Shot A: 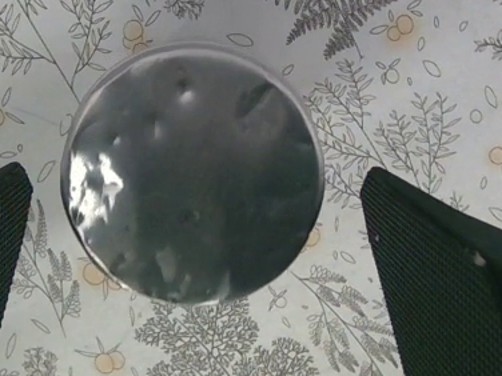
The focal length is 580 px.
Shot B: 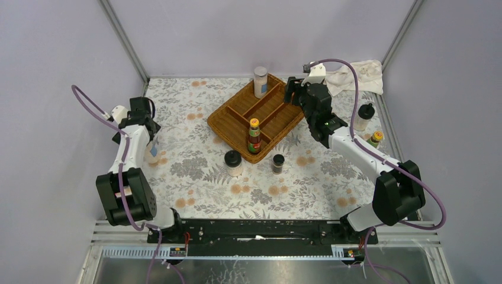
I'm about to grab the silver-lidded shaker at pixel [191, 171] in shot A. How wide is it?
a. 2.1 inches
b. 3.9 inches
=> a. 2.1 inches
